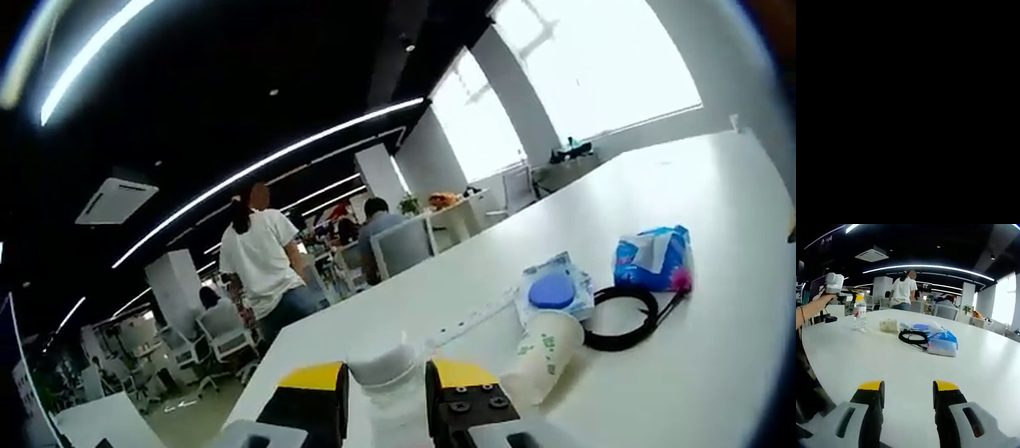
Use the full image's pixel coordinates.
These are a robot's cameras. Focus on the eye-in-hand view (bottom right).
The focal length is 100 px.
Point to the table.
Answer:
[991, 364]

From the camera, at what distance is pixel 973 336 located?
580mm

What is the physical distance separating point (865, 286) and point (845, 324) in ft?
18.799

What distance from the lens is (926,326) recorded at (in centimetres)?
55.6

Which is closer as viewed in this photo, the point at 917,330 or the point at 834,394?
the point at 834,394

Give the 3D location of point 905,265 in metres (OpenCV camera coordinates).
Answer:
(-0.067, -3.273, 3.717)

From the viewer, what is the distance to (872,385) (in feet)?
0.289

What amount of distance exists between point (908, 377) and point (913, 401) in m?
0.064

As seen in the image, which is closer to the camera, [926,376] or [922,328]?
[926,376]

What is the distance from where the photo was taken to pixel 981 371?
0.235m

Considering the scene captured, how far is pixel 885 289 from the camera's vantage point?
479.0cm

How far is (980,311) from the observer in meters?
4.190

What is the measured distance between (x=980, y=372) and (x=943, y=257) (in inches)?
181.04

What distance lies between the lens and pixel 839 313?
1748 millimetres

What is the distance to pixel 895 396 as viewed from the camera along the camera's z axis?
0.155m

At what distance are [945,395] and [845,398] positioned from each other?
0.165m

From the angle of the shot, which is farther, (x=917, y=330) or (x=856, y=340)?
(x=917, y=330)

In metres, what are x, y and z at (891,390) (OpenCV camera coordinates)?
(-0.030, 0.105, 0.168)
